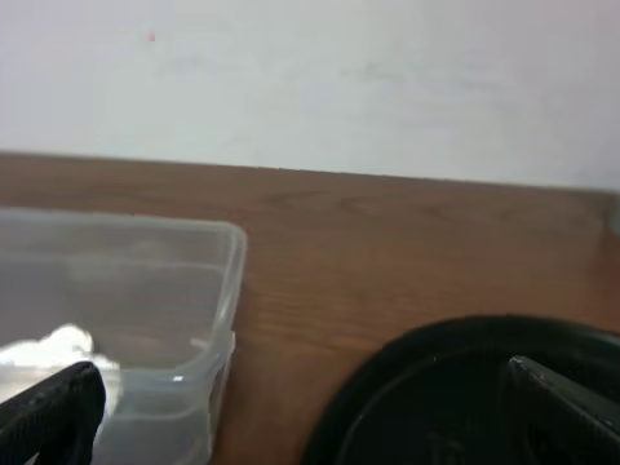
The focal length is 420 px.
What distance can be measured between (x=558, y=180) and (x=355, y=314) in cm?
44.5

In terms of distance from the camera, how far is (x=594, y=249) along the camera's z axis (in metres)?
0.486

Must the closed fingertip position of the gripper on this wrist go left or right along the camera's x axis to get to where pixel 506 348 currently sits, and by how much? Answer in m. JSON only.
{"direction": "right", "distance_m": 0.160}

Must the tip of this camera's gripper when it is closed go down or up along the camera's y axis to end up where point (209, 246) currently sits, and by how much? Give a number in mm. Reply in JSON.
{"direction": "up", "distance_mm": 25}

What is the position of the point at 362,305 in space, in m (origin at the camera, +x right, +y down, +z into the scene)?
(0.046, 0.065, 0.373)

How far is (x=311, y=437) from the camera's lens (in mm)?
252

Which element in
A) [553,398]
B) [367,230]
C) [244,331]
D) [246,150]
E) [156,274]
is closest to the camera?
[553,398]

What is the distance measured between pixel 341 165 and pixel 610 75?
368 mm

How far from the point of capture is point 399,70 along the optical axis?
1.792 ft

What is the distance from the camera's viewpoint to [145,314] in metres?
0.330

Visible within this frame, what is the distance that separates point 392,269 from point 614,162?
42.4 centimetres

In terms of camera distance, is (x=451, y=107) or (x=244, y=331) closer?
(x=244, y=331)

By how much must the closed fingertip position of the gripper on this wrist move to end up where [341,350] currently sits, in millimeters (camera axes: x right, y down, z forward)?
(27, 57, 229)

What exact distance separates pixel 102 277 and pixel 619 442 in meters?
0.321

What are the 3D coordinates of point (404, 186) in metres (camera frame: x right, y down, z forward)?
(0.135, -0.065, 0.600)

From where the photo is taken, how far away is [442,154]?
60.6cm

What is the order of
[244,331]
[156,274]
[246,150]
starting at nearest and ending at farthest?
[156,274]
[244,331]
[246,150]

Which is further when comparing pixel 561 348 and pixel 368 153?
pixel 368 153

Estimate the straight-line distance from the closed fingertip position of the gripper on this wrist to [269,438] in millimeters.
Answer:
189

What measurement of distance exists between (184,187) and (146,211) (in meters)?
0.073

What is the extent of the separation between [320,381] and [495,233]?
316 mm

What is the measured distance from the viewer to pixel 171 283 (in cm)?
30.7

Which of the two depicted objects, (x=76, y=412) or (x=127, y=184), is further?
(x=127, y=184)

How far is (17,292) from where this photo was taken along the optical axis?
32.7 centimetres

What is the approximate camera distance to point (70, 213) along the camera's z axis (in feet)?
1.537

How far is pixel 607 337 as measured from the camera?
1.089 feet

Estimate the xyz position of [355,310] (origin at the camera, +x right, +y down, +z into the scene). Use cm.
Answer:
(4.0, 6.8, 36.6)
